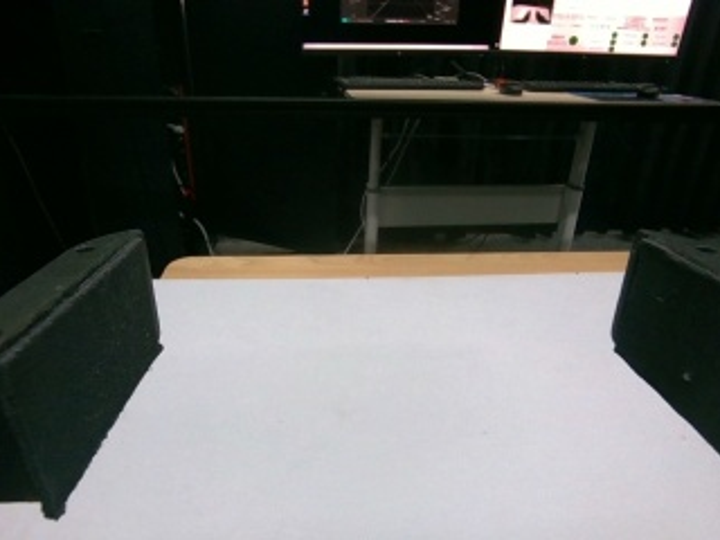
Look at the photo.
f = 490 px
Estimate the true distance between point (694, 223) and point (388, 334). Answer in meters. 2.93 meters
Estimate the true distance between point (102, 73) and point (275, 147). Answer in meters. 0.82 meters
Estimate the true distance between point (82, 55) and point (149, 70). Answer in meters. 0.18 meters
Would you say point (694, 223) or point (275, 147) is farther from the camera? Point (694, 223)
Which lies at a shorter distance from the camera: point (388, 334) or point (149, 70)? Point (388, 334)
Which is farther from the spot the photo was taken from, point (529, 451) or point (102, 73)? Point (102, 73)
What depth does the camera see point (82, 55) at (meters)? 1.17 meters
